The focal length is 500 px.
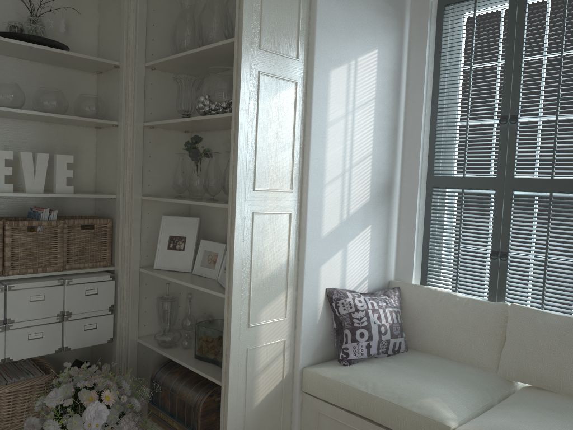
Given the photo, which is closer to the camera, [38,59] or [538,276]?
[538,276]

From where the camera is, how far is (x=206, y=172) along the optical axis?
8.46ft

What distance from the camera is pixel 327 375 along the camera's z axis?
2315 millimetres

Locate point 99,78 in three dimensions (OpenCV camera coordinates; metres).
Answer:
(-1.13, -0.82, 2.99)

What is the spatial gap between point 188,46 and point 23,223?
49.1 inches

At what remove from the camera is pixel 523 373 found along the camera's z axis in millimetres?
2253

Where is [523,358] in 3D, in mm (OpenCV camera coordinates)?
(1078, 650, 2257)

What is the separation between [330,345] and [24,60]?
2.26 m

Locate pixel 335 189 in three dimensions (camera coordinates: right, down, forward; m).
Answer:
(0.25, -0.13, 2.49)

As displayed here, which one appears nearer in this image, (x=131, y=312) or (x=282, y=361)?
(x=282, y=361)

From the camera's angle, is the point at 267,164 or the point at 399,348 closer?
the point at 267,164

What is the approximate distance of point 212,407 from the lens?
94.8 inches

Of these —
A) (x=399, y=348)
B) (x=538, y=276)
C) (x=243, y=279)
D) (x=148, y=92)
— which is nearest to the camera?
(x=243, y=279)

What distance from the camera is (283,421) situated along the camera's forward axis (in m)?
2.40

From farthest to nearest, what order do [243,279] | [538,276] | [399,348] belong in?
[399,348]
[538,276]
[243,279]

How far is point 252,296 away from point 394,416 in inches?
30.6

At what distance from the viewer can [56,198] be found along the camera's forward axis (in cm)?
289

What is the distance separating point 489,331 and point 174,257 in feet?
5.53

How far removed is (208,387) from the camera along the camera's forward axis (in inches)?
95.9

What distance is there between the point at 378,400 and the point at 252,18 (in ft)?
5.56

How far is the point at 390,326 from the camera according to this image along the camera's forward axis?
2.54 metres

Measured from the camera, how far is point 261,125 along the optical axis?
2.17 meters

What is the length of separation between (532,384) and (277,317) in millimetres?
1188
